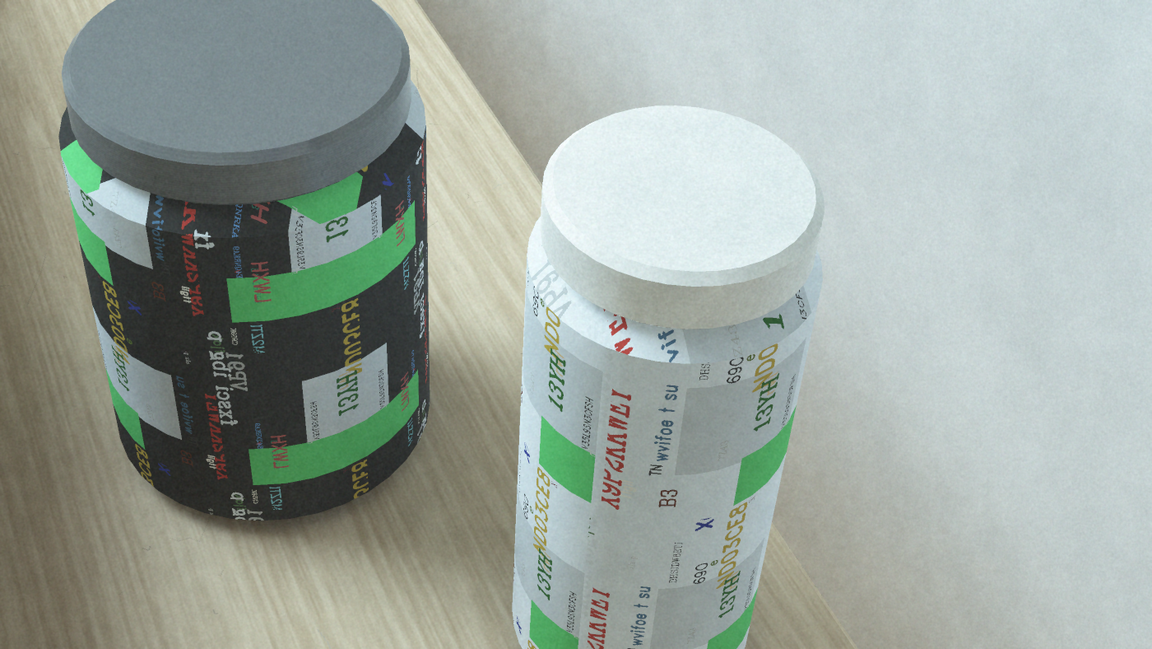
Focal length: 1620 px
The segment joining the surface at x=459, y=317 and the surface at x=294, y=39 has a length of 5.4 in.
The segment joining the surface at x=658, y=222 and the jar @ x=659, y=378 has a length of 1.2 in.
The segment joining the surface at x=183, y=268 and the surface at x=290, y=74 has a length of 2.0 in.
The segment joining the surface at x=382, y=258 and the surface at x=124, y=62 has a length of 3.0 in.
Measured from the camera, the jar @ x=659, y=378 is 12.5 in away.
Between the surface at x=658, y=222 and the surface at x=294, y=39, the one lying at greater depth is the surface at x=294, y=39.
